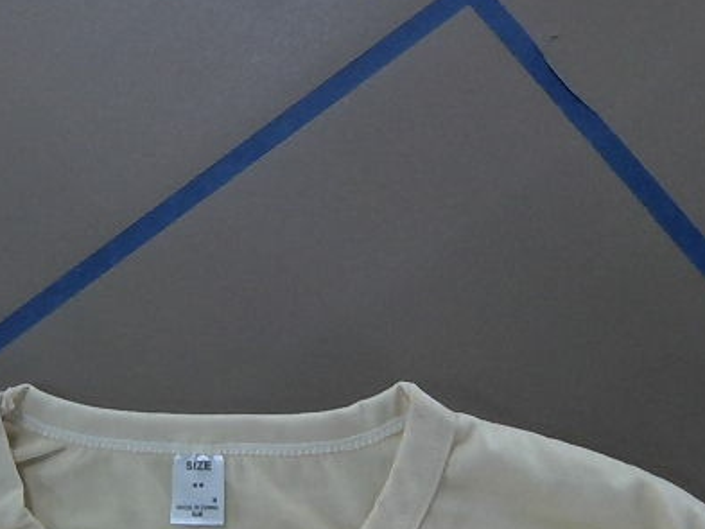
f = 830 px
I need the actual distance from the point at (693, 9) to the point at (162, 495), not the on-screen one. Answer in cm. Return JSON.
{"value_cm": 28.2}
I need the actual distance from the point at (99, 216) to the point at (445, 85), not the on-screen one. Answer in cm. Return JSON.
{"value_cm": 15.2}
I need the actual distance from the point at (429, 266) to the point at (90, 225), not the on-screen one. Answer in cm. Return JSON.
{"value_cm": 14.0}
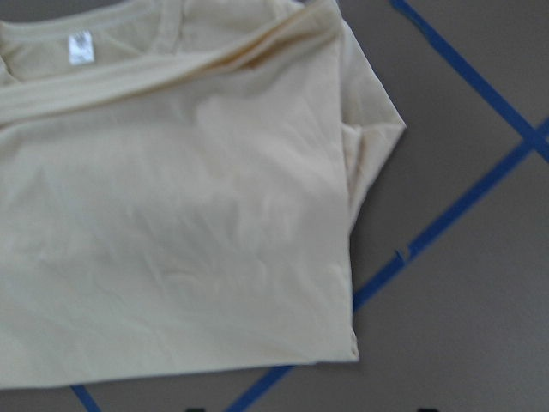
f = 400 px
I need the actual distance from the point at (214, 55) to the point at (203, 93), not the on-screen one. Answer in cm. Return JSON.
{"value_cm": 3.1}
I need the actual distance from the point at (490, 230) to the point at (476, 82), not the on-screen one. Answer in cm. Return JSON.
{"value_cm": 10.9}
I need the actual distance from the point at (408, 396) to the point at (358, 342), not the on-screen one. Answer in cm. Return JSON.
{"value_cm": 5.2}
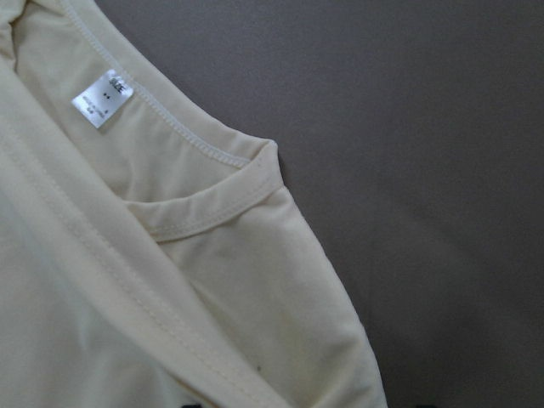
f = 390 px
I need the actual distance from the point at (343, 235) to the point at (270, 162), not the on-screen one. Answer in cm. Return JSON.
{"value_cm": 4.5}
I need the actual distance from the point at (217, 371) to the point at (146, 383), not the on-screen one. Answer in cm. Return JSON.
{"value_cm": 3.6}
I need the actual distance from the point at (527, 177) to the point at (167, 184), not the on-screen one. Answer in cm. Return JSON.
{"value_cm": 15.4}
